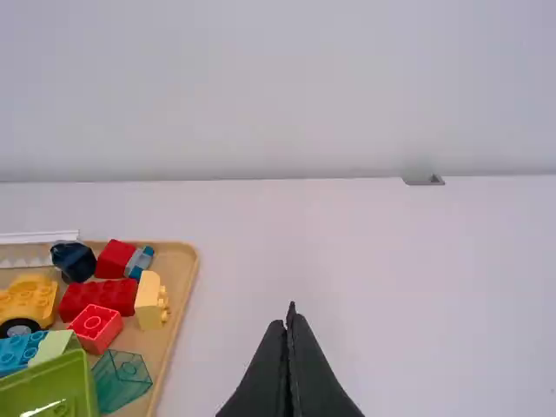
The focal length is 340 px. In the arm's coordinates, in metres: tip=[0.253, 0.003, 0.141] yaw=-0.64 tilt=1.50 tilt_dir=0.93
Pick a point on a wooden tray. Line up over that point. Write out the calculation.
Wooden tray: pixel (186, 261)
Spot straight below the gripper: below the picture
Error right in the picture: about -0.115 m
Error up in the picture: about 0.245 m
Picture right, in the arm's axes = (cos(yaw), sin(yaw)) = (cos(-0.64), sin(-0.64)) = (0.802, -0.597)
Picture up, in the arm's axes = (-sin(yaw), cos(yaw)) = (0.597, 0.802)
Move = error right * picture right + error up * picture up = -0.115 * (0.802, -0.597) + 0.245 * (0.597, 0.802) = (0.054, 0.265) m
New position = tip + move = (0.253, 0.003) + (0.054, 0.265) = (0.307, 0.268) m
Distance to move = sqrt(0.054^2 + 0.265^2) = 0.270 m
Lined up already (within 0.02 m)? 0.270 >= 0.02, so no
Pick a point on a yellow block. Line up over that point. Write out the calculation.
Yellow block: pixel (149, 301)
Spot straight below the gripper: below the picture
Error right in the picture: about -0.120 m
Error up in the picture: about 0.155 m
Picture right, in the arm's axes = (cos(yaw), sin(yaw)) = (cos(-0.64), sin(-0.64)) = (0.802, -0.597)
Picture up, in the arm's axes = (-sin(yaw), cos(yaw)) = (0.597, 0.802)
Move = error right * picture right + error up * picture up = -0.120 * (0.802, -0.597) + 0.155 * (0.597, 0.802) = (-0.004, 0.196) m
New position = tip + move = (0.253, 0.003) + (-0.004, 0.196) = (0.249, 0.199) m
Distance to move = sqrt((-0.004)^2 + 0.196^2) = 0.196 m
Lined up already (within 0.02 m)? 0.196 >= 0.02, so no
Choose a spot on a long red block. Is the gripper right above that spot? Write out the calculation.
Long red block: pixel (97, 297)
Spot straight below the gripper: below the picture
Error right in the picture: about -0.177 m
Error up in the picture: about 0.169 m
Picture right, in the arm's axes = (cos(yaw), sin(yaw)) = (cos(-0.64), sin(-0.64)) = (0.802, -0.597)
Picture up, in the arm's axes = (-sin(yaw), cos(yaw)) = (0.597, 0.802)
Move = error right * picture right + error up * picture up = -0.177 * (0.802, -0.597) + 0.169 * (0.597, 0.802) = (-0.041, 0.241) m
New position = tip + move = (0.253, 0.003) + (-0.041, 0.241) = (0.212, 0.244) m
Distance to move = sqrt((-0.041)^2 + 0.241^2) = 0.244 m
Lined up (within 0.02 m)? 0.244 >= 0.02, so no
